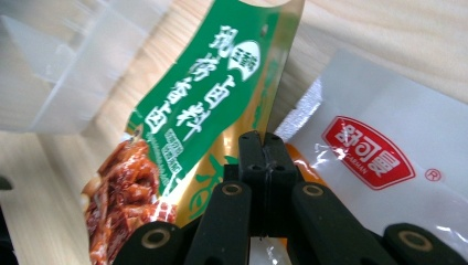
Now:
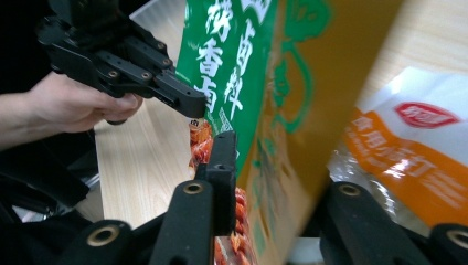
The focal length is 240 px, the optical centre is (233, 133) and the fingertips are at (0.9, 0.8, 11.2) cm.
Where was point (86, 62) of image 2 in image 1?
out of view
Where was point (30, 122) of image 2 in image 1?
out of view
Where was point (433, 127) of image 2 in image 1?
[377, 187]
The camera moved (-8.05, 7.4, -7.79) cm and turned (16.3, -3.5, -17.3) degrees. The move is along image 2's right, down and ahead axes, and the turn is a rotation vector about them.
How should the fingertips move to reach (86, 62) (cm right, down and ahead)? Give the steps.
Match in image 1: out of view, so can't triangulate
Estimated depth ~ 17.5 cm
Right of the camera = (x - centre x) * depth / focal length = (86 - 233) * 17.5 / 240 = -10.7 cm
Down from the camera = (y - centre y) * depth / focal length = (62 - 133) * 17.5 / 240 = -5.2 cm
Offset = (right, down, depth) - fingertips = (-10.7, -5.2, 17.5) - (0.9, 0.8, 11.2) = (-11.6, -6.0, 6.3) cm
Is that point where the fingertips would close? no
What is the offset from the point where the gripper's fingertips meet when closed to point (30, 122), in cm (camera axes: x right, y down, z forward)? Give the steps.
Match in image 1: out of view, so can't triangulate
Estimated depth ~ 25.4 cm
Right of the camera ~ -21.7 cm
Down from the camera ~ -1.2 cm
Offset = (right, down, depth) - fingertips = (-21.7, -1.2, 25.4) - (0.9, 0.8, 11.2) = (-22.6, -2.0, 14.2) cm
Is that point where the fingertips would close? no
